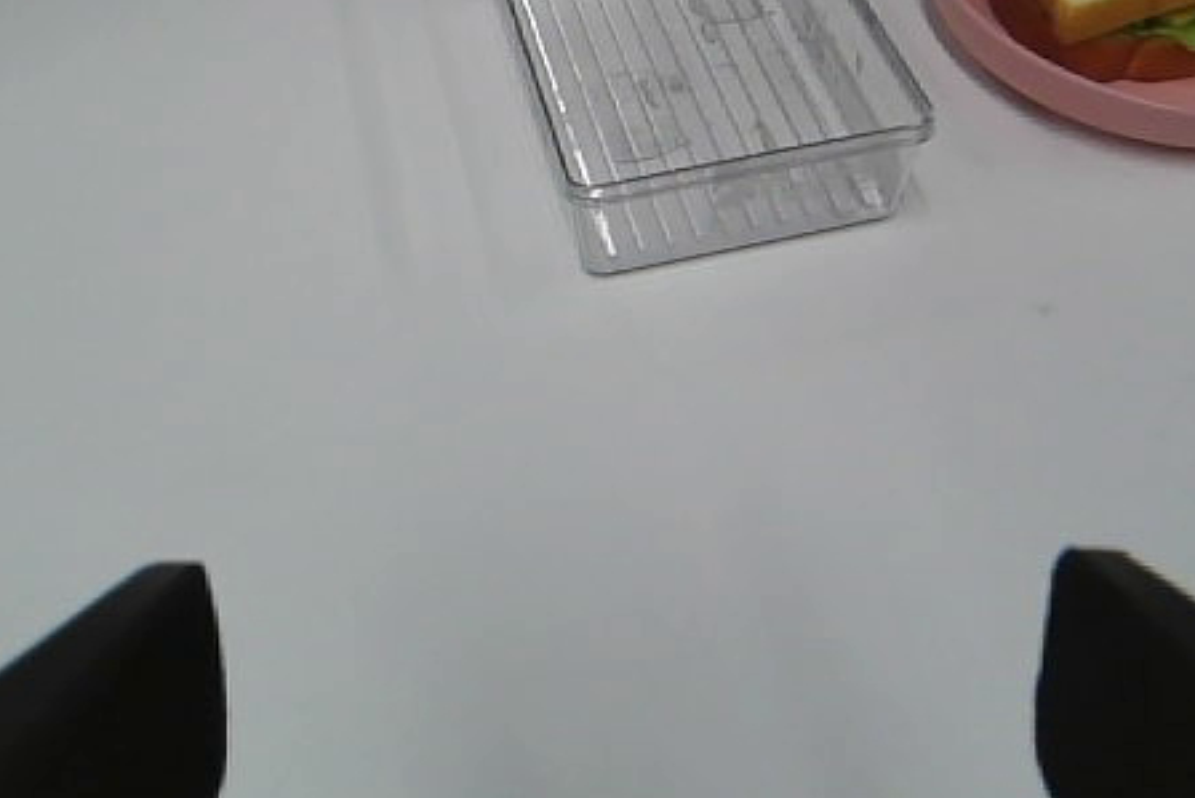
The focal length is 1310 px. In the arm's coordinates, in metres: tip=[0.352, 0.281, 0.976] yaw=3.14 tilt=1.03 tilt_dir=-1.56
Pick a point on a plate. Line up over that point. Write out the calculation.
Plate: at (1166, 124)
Spot straight below the gripper: below the image
Offset right in the image: about 0.205 m
Offset up in the image: about 0.310 m
Image right, in the arm's axes = (cos(yaw), sin(yaw)) = (cos(3.14), sin(3.14)) = (-1.000, 0.002)
Image up, in the arm's axes = (-sin(yaw), cos(yaw)) = (-0.002, -1.000)
Move = offset right * image right + offset up * image up = 0.205 * (-1.000, 0.002) + 0.310 * (-0.002, -1.000) = (-0.206, -0.310) m
New position = tip + move = (0.352, 0.281) + (-0.206, -0.310) = (0.146, -0.029) m
Length of the move = sqrt((-0.206)^2 + (-0.310)^2) = 0.372 m
Lined up already (within 0.02 m)? 0.372 >= 0.02, so no
